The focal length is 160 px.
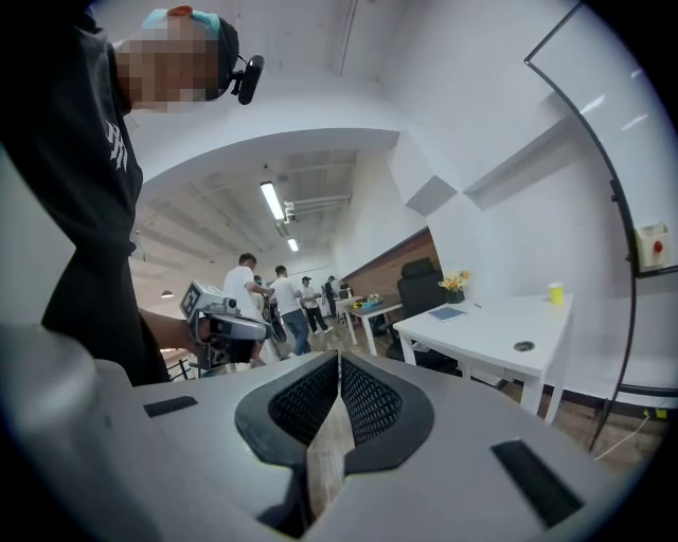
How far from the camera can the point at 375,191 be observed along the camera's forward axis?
2.018m

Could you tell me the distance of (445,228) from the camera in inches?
40.95

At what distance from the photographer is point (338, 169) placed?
2.518 metres

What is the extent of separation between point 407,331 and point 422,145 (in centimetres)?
121.2

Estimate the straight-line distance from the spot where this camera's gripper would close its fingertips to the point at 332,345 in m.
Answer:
3.002

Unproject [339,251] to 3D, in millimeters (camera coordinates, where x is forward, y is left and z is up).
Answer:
(4851, 32, 613)

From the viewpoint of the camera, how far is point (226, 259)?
4836 millimetres

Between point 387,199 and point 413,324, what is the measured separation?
153.9 cm

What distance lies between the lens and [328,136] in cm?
95.4

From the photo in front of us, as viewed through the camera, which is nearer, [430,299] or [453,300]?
[453,300]

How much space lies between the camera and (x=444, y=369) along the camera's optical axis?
101.2 centimetres

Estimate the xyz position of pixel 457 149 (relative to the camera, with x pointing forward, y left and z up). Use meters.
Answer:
(0.744, -0.756, 0.791)

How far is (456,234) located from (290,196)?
9.979 ft

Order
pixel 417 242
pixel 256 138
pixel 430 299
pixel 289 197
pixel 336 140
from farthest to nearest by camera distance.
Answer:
pixel 289 197, pixel 417 242, pixel 430 299, pixel 336 140, pixel 256 138

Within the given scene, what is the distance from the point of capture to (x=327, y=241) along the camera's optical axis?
17.803 feet

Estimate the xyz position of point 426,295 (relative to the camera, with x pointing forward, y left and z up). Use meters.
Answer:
(1.381, -0.805, -0.231)

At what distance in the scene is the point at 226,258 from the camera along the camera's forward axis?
483.0cm

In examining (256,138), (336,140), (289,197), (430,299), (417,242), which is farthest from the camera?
(289,197)

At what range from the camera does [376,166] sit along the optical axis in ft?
5.934

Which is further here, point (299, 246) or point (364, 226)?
point (299, 246)

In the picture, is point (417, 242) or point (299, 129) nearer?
point (299, 129)

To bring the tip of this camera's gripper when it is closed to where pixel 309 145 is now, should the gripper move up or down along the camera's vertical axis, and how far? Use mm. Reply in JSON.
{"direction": "up", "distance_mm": 1004}

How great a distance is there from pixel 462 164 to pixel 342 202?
2.515m

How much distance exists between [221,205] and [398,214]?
343.2 cm

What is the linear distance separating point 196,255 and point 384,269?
551.4 centimetres

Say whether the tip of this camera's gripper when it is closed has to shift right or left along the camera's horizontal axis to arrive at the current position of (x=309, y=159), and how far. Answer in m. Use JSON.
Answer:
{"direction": "left", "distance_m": 0.481}

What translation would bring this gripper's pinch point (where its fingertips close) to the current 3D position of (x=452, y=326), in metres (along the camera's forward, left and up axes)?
(0.512, -0.520, -0.200)
